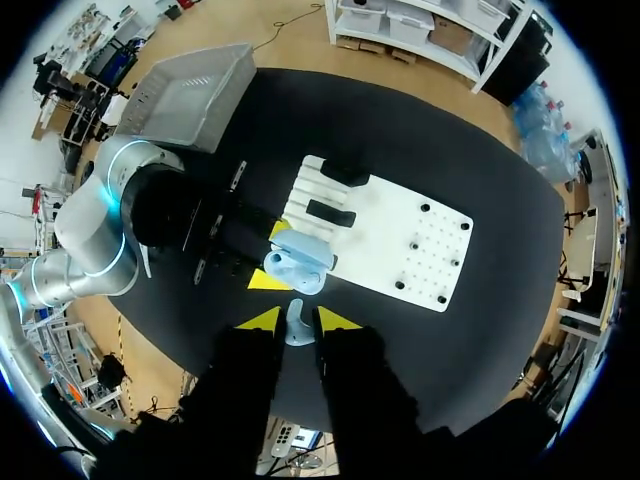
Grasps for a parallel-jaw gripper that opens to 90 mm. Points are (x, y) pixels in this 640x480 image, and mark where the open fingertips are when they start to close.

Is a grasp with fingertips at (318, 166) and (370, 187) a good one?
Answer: Yes

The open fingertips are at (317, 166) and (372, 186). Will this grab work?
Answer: Yes

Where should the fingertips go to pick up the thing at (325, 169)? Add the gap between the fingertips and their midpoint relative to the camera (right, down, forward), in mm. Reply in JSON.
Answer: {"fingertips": [[339, 192], [348, 162]], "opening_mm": 48, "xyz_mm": [53, -81, 294]}

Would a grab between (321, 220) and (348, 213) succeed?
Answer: No

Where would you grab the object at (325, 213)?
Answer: [[325, 229], [335, 201]]

